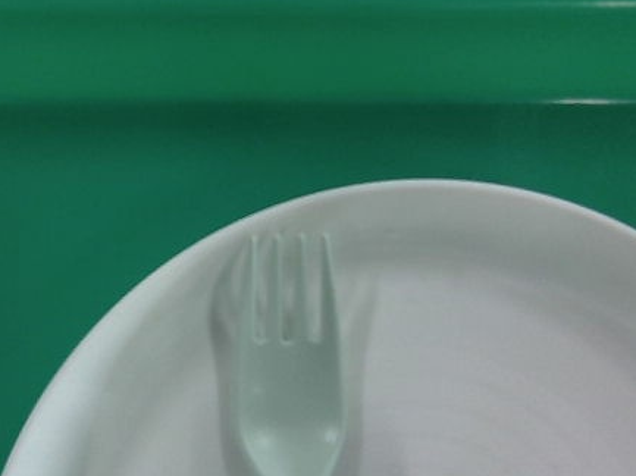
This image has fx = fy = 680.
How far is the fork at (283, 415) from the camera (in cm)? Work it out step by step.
Real size: about 2.4 cm
Opposite edges: (232, 415), (342, 415)
Size in pixels = 342 - 232 = 110 px
Distance from the camera = focal length * real size / size in pixels = 680 * 2.4 / 110 = 14.8 cm
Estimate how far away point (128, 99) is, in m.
0.167
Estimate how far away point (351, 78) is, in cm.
15.9
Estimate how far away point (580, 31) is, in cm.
14.4
